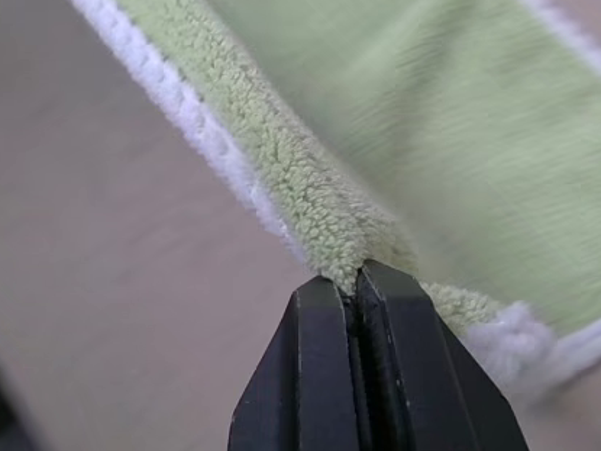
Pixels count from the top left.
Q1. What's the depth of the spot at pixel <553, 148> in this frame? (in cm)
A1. Approx. 19.8cm.

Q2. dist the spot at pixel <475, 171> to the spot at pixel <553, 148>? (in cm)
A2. Approx. 2.8cm.

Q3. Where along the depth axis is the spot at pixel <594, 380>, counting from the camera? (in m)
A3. Approx. 0.165m.

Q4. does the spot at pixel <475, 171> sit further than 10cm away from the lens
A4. Yes.

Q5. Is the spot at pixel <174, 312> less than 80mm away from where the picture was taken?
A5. No.

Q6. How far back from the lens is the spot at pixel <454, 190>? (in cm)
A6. Approx. 19.6cm.

